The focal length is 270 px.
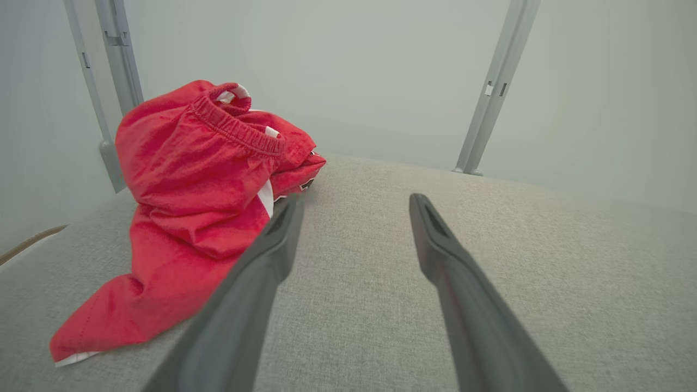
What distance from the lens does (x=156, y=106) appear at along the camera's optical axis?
23.4 cm

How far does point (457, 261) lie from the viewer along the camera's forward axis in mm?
78

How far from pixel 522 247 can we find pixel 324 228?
8.46 inches

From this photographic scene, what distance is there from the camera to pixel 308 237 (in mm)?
265

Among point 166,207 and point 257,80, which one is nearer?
point 166,207

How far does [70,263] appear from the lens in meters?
0.21

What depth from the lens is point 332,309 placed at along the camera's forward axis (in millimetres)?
203

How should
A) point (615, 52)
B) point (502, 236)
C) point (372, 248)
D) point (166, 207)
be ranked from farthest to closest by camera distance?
1. point (615, 52)
2. point (502, 236)
3. point (372, 248)
4. point (166, 207)

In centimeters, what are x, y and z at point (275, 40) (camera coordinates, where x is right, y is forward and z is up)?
(-17.3, 62.1, 34.7)

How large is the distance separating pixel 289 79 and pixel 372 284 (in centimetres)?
59.0

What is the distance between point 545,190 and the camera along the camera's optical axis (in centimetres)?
41.9

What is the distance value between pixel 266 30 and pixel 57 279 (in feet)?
1.99

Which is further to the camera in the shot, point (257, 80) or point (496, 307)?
point (257, 80)

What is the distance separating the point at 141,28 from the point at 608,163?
129.3cm

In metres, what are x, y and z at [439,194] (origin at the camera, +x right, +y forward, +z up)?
(0.126, 0.366, -0.010)

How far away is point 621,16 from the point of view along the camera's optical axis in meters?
0.57

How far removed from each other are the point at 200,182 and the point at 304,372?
0.16 metres

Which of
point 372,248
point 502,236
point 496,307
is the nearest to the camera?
point 496,307

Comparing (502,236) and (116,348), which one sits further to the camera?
(502,236)

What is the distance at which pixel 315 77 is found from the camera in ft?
2.17

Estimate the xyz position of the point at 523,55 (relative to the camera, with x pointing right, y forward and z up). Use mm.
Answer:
(422, 626, 319)

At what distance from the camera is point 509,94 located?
2.201 feet

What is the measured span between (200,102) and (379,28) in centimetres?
54.1
